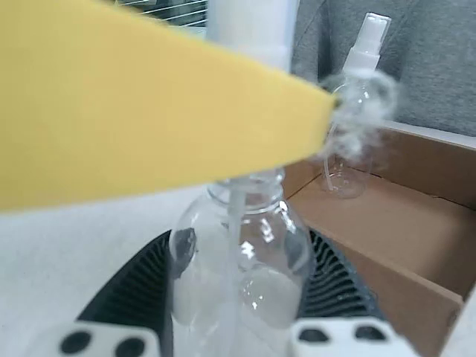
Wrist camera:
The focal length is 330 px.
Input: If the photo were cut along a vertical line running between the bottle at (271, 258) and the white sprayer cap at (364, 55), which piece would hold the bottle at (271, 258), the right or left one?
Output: Left
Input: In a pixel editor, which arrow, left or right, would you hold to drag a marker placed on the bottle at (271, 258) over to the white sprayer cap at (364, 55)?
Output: Right
